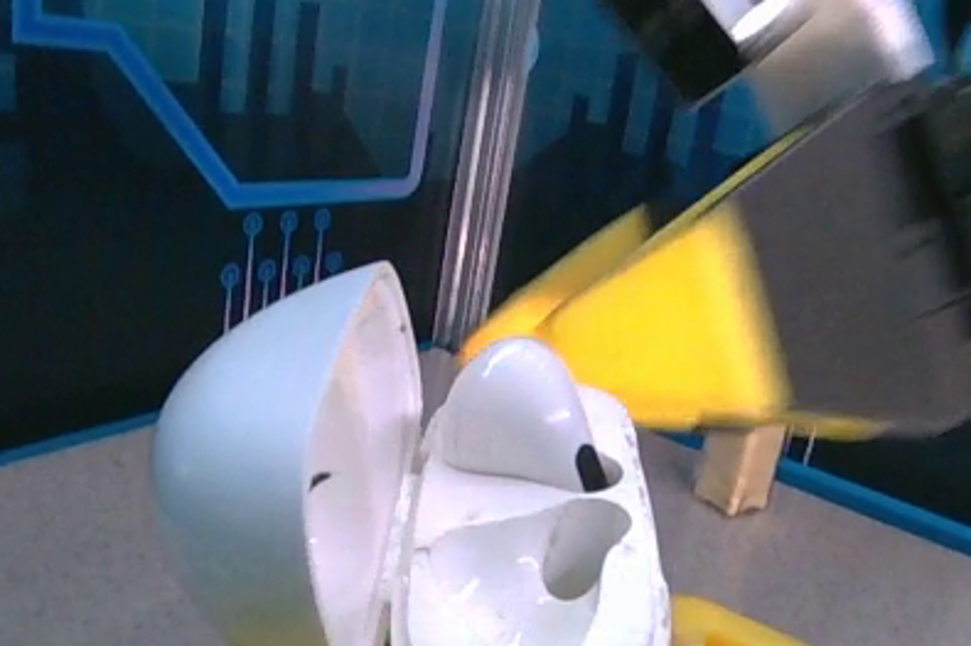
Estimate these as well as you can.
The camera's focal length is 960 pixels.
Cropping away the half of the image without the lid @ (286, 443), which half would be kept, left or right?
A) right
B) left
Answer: B)
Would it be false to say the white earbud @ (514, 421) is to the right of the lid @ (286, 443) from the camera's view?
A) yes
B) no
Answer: B)
